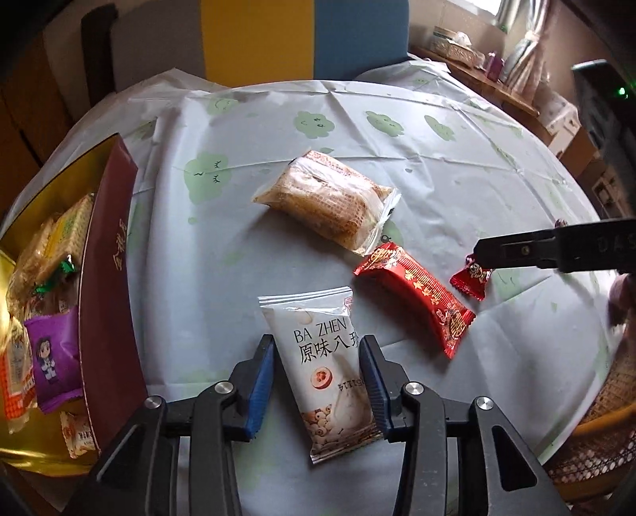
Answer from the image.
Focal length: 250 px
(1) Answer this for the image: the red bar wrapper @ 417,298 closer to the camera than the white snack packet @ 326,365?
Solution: No.
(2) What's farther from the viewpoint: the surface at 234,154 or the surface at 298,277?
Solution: The surface at 234,154.
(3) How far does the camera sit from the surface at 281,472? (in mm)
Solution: 95 millimetres.
